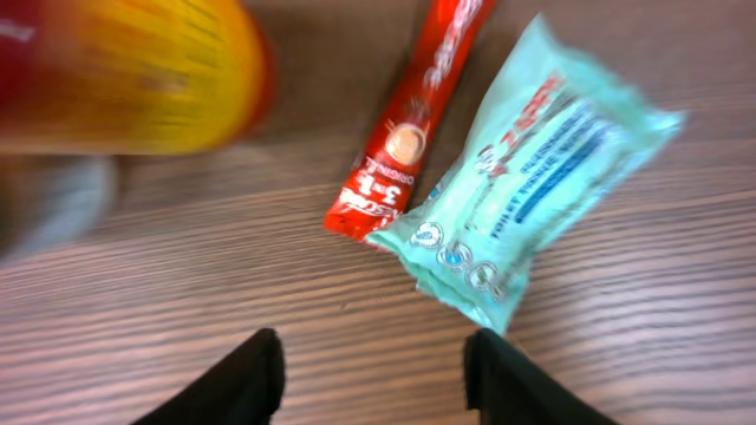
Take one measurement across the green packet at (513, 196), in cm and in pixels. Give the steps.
Real span ~ 11.5 cm
Edge pixels: (437, 297), (608, 72)
Apparent span = sqrt((608 - 437)**2 + (297 - 72)**2) = 283 px
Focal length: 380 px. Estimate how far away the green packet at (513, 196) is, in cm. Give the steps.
Depth = focal length * real span / apparent span = 380 * 11.5 / 283 = 15.4 cm
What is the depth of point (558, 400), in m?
0.060
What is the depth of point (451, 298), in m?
0.166
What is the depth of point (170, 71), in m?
0.084
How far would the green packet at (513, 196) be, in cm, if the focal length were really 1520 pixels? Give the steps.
Depth = focal length * real span / apparent span = 1520 * 11.5 / 283 = 61.8 cm
